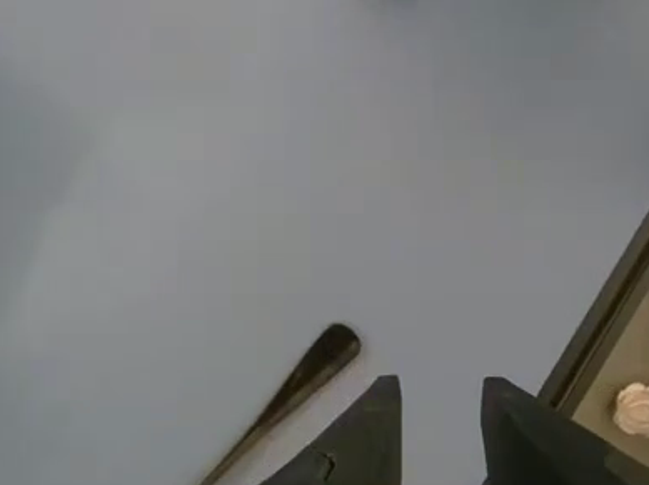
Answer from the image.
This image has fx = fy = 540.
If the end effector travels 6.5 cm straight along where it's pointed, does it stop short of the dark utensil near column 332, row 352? Yes.
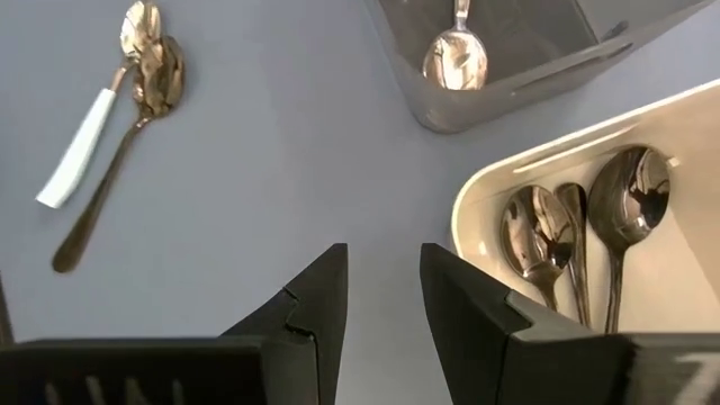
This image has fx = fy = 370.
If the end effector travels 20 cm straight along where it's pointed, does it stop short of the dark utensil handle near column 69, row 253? No.
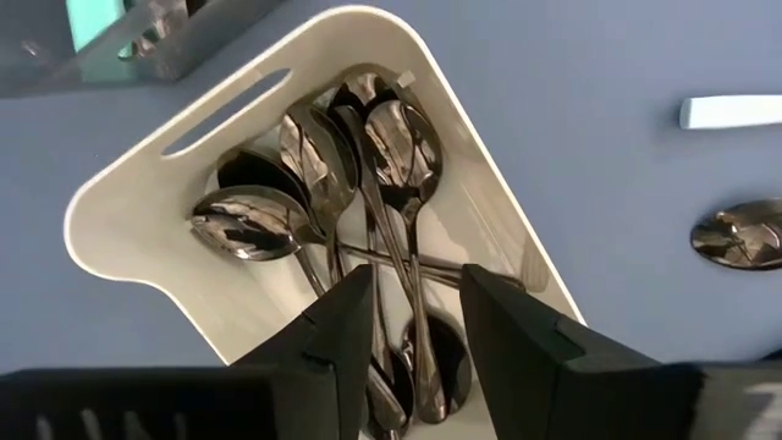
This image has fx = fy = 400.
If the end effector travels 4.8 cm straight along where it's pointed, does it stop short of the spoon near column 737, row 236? Yes.
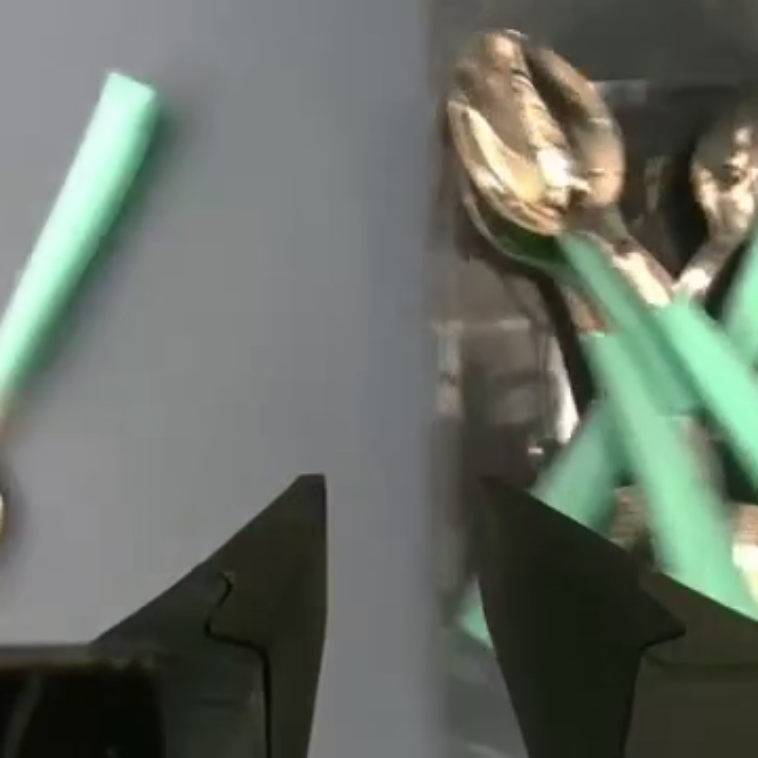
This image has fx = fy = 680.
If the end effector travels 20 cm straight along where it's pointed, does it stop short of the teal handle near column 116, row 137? No.
